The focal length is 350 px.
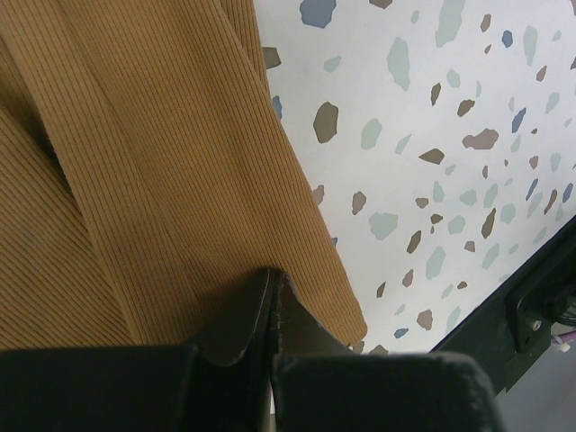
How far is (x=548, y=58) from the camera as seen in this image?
0.203m

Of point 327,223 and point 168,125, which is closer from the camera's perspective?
point 168,125

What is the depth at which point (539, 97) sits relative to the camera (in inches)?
8.32

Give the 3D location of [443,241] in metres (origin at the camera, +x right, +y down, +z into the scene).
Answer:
(0.089, 0.014, 0.208)

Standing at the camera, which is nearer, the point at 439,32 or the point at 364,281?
the point at 439,32

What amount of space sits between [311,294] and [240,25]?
0.338 feet

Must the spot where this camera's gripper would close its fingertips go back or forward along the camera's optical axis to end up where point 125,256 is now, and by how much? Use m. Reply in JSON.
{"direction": "back", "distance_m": 0.037}

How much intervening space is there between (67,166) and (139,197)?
0.071 feet

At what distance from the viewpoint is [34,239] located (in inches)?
4.14

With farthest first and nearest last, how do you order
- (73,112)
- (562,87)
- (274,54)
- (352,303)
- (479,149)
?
(562,87) → (479,149) → (352,303) → (274,54) → (73,112)

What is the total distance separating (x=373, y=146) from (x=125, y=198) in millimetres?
106

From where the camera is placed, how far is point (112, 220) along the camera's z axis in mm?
108

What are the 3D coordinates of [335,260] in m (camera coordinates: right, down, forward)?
(0.017, 0.017, 0.148)

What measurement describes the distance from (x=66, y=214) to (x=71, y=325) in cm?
3.9

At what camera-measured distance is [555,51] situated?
205 millimetres

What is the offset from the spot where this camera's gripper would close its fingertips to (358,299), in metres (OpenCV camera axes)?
(0.043, 0.019, 0.039)

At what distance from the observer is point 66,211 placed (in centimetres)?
10.7

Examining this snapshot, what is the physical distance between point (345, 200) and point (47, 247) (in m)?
0.115

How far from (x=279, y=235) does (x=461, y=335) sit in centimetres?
18.6

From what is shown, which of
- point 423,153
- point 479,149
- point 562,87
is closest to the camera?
point 423,153

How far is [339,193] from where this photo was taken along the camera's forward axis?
0.159m

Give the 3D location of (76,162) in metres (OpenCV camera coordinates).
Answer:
(-0.064, -0.017, 0.102)

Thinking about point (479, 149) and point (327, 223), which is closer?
point (327, 223)

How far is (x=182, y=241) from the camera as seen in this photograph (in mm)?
123

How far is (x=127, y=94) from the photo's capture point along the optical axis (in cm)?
10.8

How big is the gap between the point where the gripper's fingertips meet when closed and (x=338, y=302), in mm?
30

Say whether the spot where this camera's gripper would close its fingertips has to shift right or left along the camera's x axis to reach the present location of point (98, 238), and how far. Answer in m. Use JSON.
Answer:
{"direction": "left", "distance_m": 0.052}
